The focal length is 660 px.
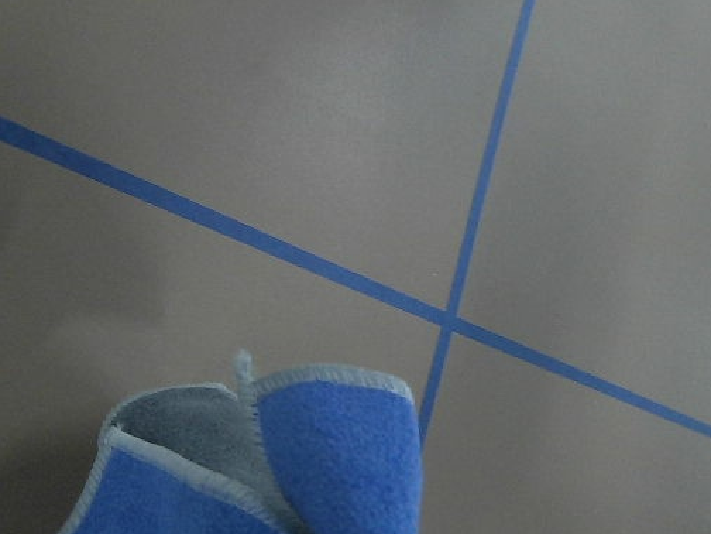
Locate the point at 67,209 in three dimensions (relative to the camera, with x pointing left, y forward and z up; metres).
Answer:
(0.136, 0.307, 0.027)

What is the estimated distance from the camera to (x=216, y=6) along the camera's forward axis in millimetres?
351

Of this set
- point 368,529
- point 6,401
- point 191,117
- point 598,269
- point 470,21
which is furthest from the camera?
point 598,269

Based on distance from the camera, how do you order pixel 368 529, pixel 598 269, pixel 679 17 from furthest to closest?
pixel 679 17, pixel 598 269, pixel 368 529

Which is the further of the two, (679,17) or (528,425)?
(679,17)

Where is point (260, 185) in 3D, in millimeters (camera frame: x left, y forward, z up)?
(53, 362, 45)

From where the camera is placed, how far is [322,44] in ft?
1.27

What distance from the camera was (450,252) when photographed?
1.432ft

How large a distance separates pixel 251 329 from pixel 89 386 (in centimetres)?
8.8

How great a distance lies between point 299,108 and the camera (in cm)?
37.7

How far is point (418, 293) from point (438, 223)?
0.05 meters

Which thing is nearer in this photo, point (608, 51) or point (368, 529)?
point (368, 529)

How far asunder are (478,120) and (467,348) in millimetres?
155

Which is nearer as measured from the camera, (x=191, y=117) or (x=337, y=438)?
(x=337, y=438)

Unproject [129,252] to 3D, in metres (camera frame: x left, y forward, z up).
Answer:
(0.112, 0.323, 0.007)

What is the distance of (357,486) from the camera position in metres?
0.15

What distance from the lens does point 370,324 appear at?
15.76 inches

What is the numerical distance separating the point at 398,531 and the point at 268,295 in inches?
8.98

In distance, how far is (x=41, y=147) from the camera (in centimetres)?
30.2

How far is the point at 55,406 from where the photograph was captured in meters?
0.30

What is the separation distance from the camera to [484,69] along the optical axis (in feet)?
1.50

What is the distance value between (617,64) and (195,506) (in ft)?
1.61

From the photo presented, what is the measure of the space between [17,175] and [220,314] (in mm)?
118
